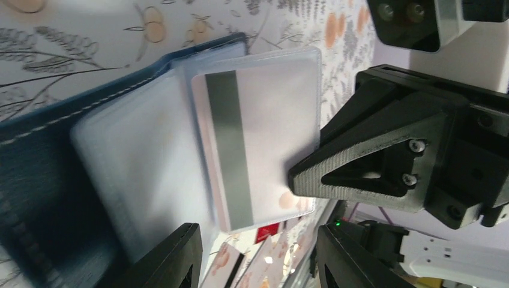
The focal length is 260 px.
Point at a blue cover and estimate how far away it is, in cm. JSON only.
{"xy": [36, 180], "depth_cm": 9.0}
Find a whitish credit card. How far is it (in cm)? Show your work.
Location: (265, 120)
Edge pixels: (203, 149), (319, 132)
Size in pixels = √((319 − 203)² + (149 − 132)²) = 117 px
Physical size ≈ 5.7 cm
Distance = focal length × physical size ÷ size in pixels = 260 × 5.7 ÷ 117 = 12.7 cm
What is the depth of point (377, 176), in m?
0.158
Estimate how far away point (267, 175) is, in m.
0.130
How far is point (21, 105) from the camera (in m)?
0.085
